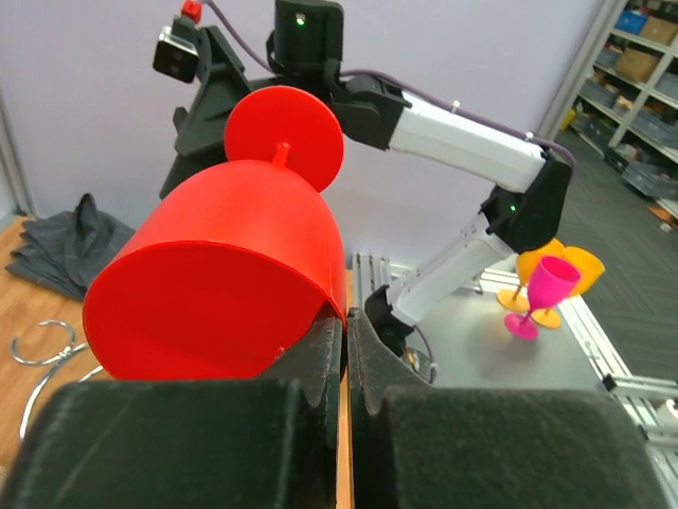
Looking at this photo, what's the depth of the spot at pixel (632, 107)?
4450 mm, roughly.
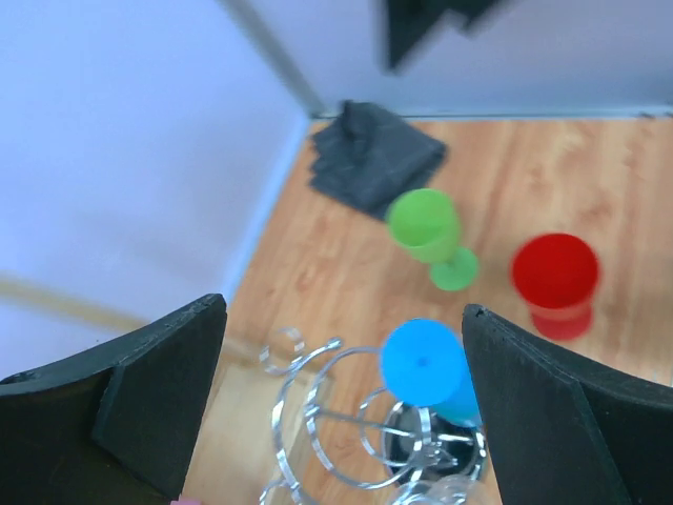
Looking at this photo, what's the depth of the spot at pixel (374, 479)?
563 mm, roughly.
